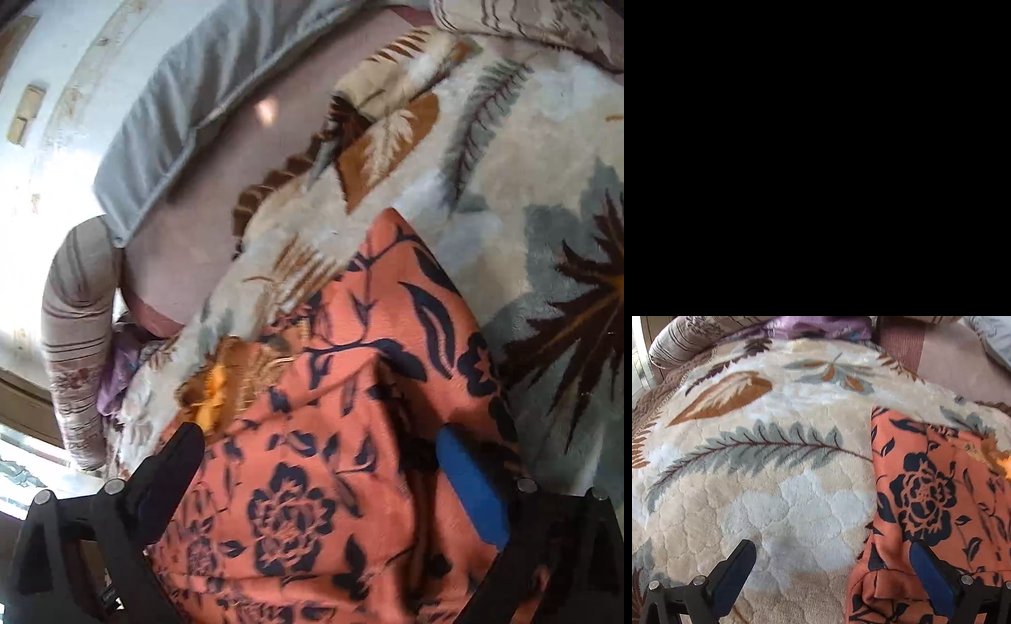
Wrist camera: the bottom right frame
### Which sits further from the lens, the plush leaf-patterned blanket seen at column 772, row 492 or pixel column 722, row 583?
the plush leaf-patterned blanket seen at column 772, row 492

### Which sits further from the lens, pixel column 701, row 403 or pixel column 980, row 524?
pixel column 701, row 403

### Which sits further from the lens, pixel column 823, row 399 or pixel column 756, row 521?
pixel column 823, row 399

